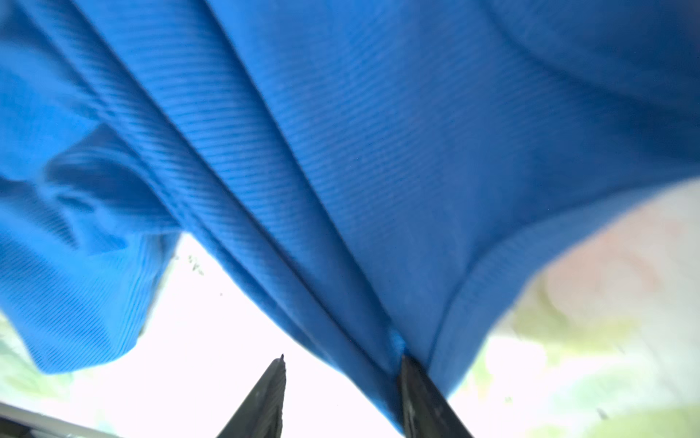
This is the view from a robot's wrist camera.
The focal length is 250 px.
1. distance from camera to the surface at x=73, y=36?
It's roughly 2.6 in from the lens.
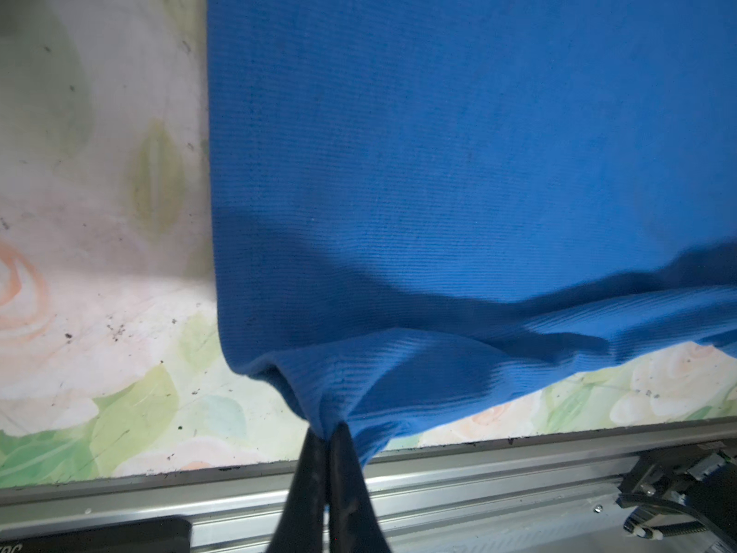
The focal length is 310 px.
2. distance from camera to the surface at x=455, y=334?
It's roughly 6.3 in from the lens.
